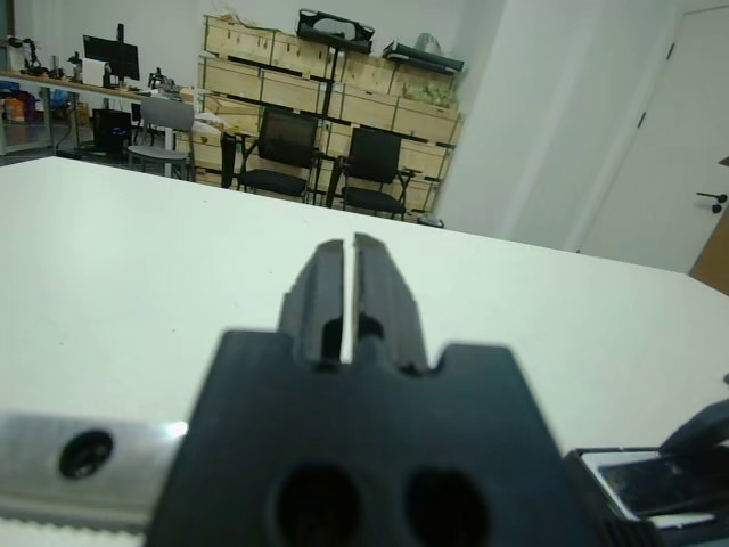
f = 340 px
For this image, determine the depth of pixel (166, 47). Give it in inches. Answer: About 121.5 in.
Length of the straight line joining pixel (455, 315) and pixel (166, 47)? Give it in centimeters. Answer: Approximately 389.9 cm.
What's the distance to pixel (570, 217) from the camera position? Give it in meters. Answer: It's roughly 2.371 m from the lens.
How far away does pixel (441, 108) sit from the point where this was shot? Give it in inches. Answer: Somewhere near 89.3 in.
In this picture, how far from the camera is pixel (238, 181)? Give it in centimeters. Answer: 219.6 cm, roughly.
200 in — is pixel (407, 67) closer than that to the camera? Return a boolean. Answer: True
